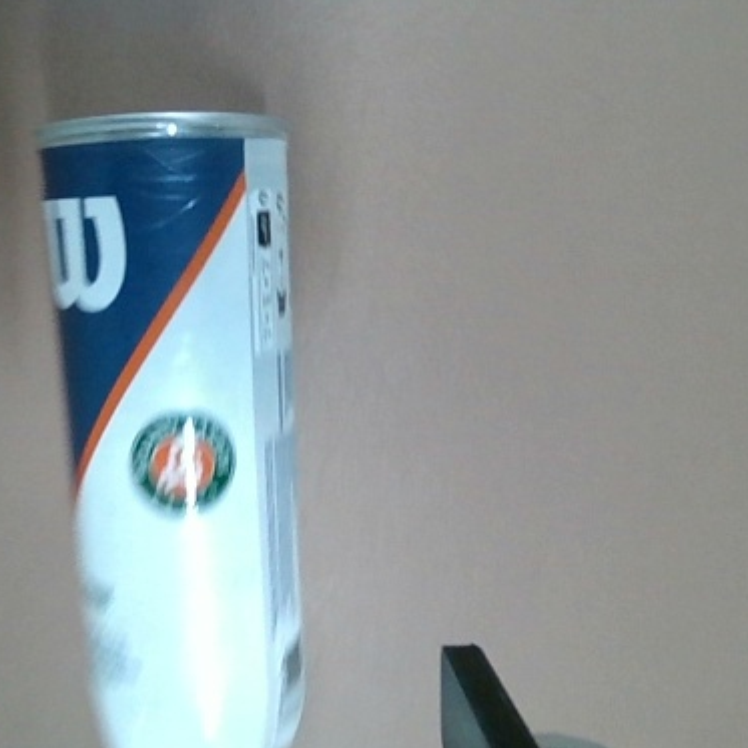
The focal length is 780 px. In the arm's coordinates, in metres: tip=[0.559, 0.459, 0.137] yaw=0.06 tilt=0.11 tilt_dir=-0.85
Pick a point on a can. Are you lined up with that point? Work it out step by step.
Can: pixel (165, 205)
Where the gripper would land: (212, 572)
Error right in the image ≈ -0.009 m
Error up in the image ≈ 0.095 m
Image right, in the arm's axes = (cos(yaw), sin(yaw)) = (cos(0.06), sin(0.06)) = (0.998, 0.060)
Image up, in the arm's axes = (-sin(yaw), cos(yaw)) = (-0.060, 0.998)
Move = error right × image right + error up × image up = -0.009 × (0.998, 0.060) + 0.095 × (-0.060, 0.998) = (-0.015, 0.094) m
Goal = tip + move = (0.559, 0.459) + (-0.015, 0.094) = (0.544, 0.553) m
Length of the move = √((-0.015)² + 0.094²) = 0.095 m
Lined up (within 0.02 m)? 0.095 ≥ 0.02, so no
